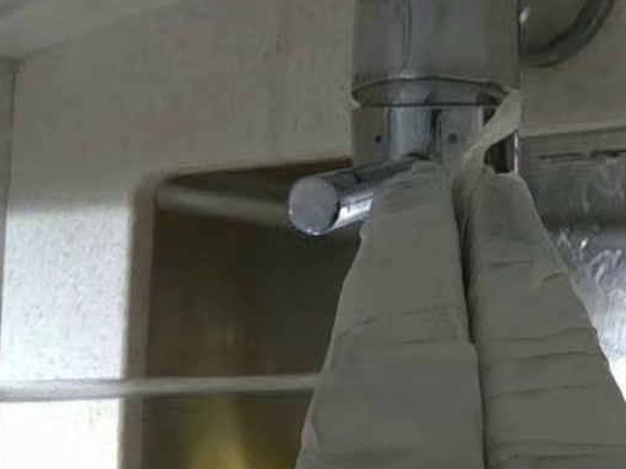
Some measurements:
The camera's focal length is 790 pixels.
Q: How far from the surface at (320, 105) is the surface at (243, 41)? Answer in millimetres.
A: ~54 mm
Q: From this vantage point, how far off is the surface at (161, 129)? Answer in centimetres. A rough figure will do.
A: ~38 cm
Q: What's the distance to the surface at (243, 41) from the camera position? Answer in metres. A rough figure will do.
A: ~0.33 m
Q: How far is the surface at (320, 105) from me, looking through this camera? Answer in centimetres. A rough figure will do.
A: ~30 cm
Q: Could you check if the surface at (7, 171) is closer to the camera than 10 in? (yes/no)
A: no
